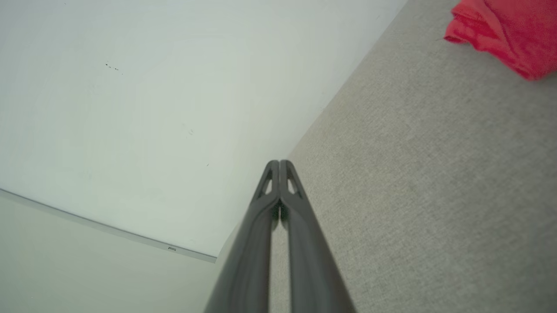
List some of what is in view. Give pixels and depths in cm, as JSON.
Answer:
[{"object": "garment", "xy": [505, 34], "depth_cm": 13.3}]

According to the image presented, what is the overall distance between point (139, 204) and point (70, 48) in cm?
61.1

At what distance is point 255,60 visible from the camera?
54.8cm

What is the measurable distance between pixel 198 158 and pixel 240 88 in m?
0.30

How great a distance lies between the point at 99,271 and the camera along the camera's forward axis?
2.893ft

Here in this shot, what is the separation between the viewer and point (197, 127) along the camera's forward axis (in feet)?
2.19

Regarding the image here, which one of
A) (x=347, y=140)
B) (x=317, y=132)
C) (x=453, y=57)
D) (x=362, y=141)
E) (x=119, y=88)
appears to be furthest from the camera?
(x=119, y=88)

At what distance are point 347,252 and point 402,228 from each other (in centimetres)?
6.3

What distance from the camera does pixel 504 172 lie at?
0.416ft

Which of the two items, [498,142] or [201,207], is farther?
[201,207]

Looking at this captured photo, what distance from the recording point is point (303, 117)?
2.072 feet

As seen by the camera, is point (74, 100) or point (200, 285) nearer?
point (74, 100)

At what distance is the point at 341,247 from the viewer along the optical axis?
0.22 metres

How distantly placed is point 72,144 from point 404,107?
998mm

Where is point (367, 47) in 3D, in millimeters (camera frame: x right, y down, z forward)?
(222, -259, 514)

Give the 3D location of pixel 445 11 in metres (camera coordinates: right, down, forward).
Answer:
(0.189, -0.158, 0.228)

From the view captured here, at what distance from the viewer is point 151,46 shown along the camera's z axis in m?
0.54

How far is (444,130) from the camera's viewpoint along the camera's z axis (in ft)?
0.57
